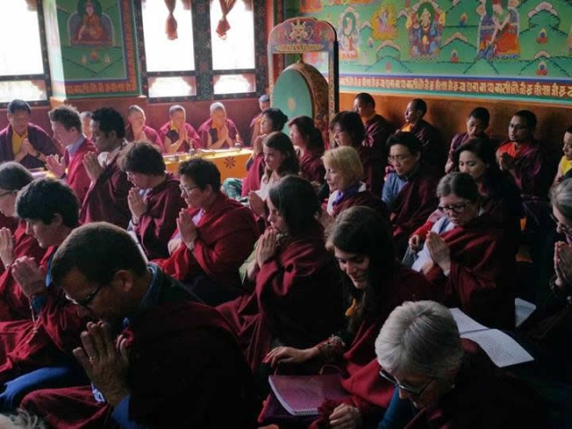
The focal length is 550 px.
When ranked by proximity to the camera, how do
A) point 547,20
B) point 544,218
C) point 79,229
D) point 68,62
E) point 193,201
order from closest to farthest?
point 79,229 < point 193,201 < point 544,218 < point 547,20 < point 68,62

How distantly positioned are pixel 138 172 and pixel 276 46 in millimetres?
3557

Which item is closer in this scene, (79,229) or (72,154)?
(79,229)

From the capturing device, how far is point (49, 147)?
22.4 ft

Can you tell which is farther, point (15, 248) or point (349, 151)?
point (349, 151)

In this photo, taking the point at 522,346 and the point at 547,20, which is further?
the point at 547,20

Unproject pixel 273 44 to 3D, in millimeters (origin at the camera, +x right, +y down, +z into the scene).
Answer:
(-163, -2138, 6914)

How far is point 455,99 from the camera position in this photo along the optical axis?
23.1 ft

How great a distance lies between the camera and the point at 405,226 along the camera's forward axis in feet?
14.1

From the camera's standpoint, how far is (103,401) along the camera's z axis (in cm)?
213

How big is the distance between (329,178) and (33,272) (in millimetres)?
2133

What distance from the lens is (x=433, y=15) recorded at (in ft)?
23.6

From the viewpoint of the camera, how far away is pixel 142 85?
30.4 ft

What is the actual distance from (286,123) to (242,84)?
4.06 meters

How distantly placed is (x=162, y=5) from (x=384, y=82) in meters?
3.96

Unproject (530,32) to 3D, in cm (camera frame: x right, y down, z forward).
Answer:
(268, -200, 604)

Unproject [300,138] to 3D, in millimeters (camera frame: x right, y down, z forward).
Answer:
(144, -748, 5391)

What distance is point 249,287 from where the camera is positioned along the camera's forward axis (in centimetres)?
319

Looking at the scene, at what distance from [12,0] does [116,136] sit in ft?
16.7

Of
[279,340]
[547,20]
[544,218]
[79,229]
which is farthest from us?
[547,20]

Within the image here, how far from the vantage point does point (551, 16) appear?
576 centimetres

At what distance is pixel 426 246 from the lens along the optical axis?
10.2ft

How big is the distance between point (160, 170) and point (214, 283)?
1.06 meters
